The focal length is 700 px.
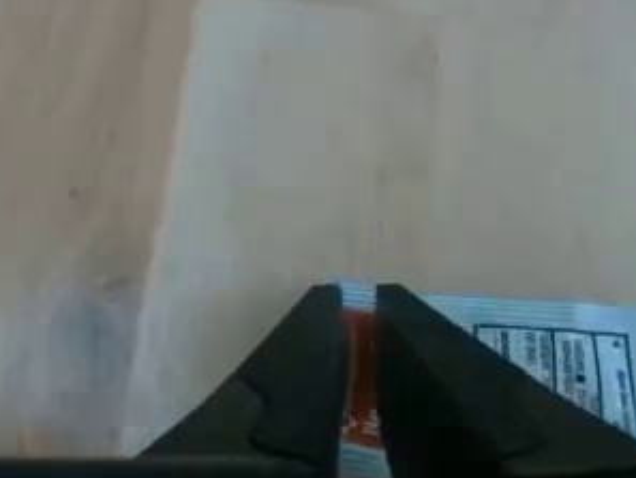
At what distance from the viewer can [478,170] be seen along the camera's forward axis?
99 millimetres

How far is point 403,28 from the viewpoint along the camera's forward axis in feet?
0.333

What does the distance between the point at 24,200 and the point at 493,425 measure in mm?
68

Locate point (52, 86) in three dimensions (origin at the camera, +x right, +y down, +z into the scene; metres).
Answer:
(-0.038, -0.022, 0.098)

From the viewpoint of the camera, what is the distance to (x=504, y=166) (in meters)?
0.099

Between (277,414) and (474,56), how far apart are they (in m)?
0.062

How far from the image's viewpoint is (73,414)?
0.300 ft

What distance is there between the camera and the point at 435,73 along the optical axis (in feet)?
0.331

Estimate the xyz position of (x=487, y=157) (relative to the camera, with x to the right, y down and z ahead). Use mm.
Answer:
(24, -12, 99)

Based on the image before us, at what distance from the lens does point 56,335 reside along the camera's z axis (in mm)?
93

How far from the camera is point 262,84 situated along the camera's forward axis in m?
0.099

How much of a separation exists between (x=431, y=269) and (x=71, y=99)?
0.056 metres

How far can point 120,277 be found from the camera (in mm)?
94

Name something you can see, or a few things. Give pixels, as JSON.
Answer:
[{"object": "squarish white packet", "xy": [547, 371]}]
